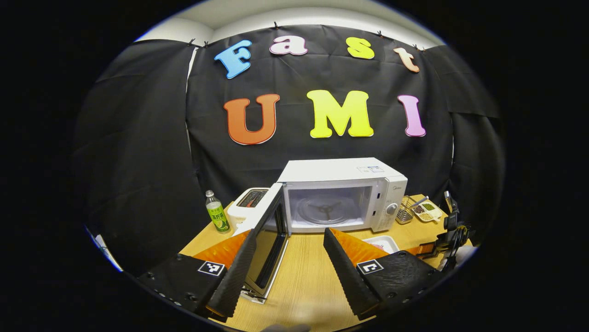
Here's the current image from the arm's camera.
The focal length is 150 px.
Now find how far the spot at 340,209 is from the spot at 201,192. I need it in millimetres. Around 759 millimetres
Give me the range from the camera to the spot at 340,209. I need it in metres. Around 0.528 metres
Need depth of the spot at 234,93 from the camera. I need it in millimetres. Around 645 millimetres
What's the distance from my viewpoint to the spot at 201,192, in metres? Around 0.741 metres
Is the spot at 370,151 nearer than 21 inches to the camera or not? No
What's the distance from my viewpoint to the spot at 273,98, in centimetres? Around 66.1 centimetres
